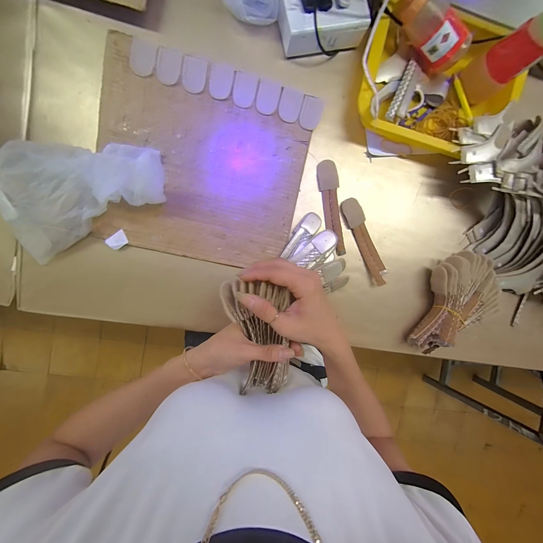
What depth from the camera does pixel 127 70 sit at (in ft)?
1.07

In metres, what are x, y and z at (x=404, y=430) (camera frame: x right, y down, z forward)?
(0.741, 0.881, 1.275)

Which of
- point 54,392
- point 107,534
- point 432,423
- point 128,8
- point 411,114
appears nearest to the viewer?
point 107,534

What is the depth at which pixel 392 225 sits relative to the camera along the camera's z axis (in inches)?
15.82

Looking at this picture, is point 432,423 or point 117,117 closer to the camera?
point 117,117

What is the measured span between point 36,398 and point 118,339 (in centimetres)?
48.4

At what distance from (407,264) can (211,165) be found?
0.37 m

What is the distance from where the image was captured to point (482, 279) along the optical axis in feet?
1.29

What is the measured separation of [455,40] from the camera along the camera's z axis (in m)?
0.33

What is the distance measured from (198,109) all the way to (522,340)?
0.72 metres

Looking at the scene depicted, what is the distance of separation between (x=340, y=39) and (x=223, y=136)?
0.22 metres

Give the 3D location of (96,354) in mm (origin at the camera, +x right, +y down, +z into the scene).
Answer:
(-787, 374, 1035)

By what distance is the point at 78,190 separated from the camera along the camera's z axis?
0.30 meters

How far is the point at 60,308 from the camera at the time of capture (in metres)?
0.35

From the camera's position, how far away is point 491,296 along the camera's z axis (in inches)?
15.60

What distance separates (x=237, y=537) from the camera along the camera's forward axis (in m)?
0.15

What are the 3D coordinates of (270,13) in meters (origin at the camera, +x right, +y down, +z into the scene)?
(-0.001, -0.369, 0.328)

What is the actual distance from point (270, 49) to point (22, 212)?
1.408 feet

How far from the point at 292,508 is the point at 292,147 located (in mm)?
417

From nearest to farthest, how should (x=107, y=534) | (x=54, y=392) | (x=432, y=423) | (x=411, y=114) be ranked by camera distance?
(x=107, y=534) < (x=411, y=114) < (x=54, y=392) < (x=432, y=423)

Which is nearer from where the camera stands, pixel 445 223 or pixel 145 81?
pixel 145 81

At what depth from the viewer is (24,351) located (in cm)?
100.5

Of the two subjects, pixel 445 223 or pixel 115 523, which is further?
pixel 445 223
